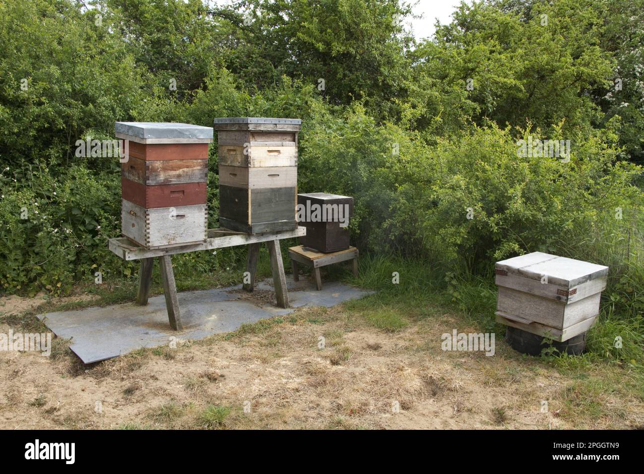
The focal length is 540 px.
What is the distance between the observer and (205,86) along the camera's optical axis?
1100 cm

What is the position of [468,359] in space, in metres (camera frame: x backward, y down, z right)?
(-4.53, 1.03, 1.24)

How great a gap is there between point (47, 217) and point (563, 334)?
5527 mm

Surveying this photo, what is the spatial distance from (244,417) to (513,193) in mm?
3323

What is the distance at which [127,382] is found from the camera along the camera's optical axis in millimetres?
4066

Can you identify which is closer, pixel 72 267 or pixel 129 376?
pixel 129 376

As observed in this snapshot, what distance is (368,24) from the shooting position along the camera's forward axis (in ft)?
35.1

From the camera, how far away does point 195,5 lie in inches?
449

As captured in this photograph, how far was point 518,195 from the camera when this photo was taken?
515cm

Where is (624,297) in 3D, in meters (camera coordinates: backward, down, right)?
(-5.02, 0.57, 2.83)

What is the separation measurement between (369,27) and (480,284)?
6.86 meters

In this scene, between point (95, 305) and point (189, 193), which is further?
point (95, 305)

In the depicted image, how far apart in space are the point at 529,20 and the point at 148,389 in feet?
41.6

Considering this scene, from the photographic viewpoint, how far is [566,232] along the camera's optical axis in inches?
212

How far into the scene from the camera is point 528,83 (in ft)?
39.0

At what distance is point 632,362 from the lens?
4320 mm

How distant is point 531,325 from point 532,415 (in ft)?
3.23

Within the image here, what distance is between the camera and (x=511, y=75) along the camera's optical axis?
10984 millimetres

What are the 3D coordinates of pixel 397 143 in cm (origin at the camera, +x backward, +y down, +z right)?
(-690, -121, 97)

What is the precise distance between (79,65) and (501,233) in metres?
5.80

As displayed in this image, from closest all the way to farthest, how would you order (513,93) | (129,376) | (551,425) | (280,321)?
1. (551,425)
2. (129,376)
3. (280,321)
4. (513,93)

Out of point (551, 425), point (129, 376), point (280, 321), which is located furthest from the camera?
point (280, 321)
